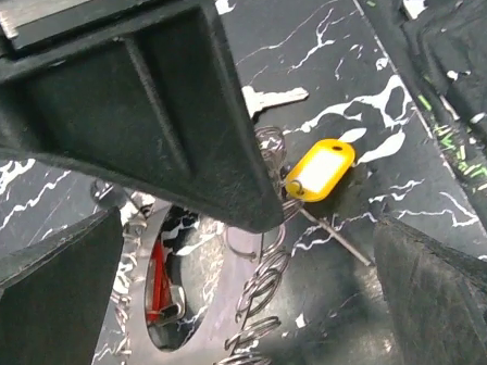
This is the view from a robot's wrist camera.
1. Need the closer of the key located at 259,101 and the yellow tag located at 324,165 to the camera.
The yellow tag.
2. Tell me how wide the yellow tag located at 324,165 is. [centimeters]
2.1 cm.
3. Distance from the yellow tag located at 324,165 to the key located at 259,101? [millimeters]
71 mm.
